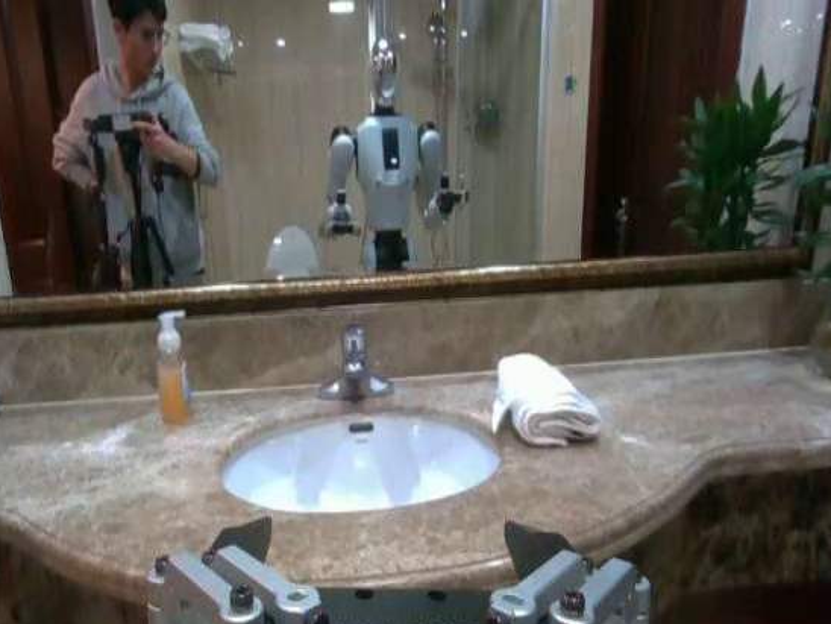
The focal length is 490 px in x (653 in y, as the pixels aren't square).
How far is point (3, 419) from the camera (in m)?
0.909
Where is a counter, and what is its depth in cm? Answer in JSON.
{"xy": [721, 433], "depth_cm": 70.7}
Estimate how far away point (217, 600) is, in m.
0.120
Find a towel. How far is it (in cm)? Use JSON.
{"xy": [543, 401], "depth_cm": 69.5}
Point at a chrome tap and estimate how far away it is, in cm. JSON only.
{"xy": [355, 366], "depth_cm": 81.8}
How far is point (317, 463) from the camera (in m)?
0.731
